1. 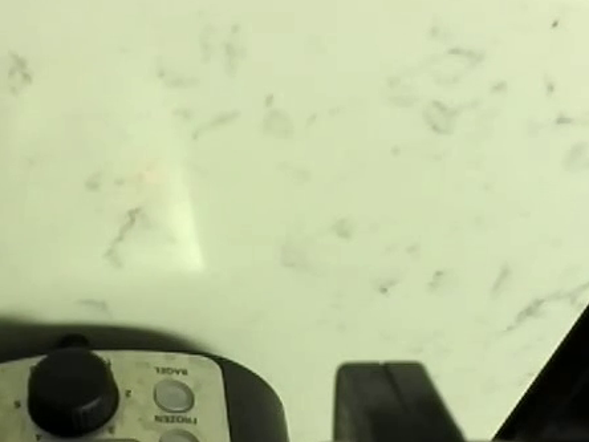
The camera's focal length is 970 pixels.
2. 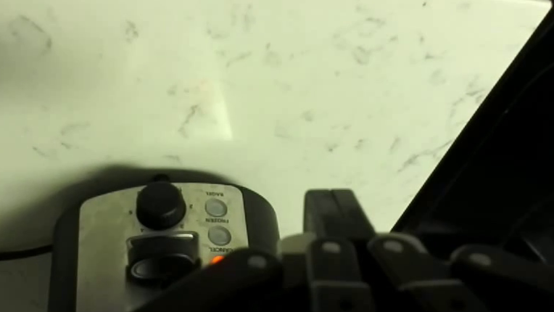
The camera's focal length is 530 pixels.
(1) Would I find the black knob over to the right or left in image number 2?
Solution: Left.
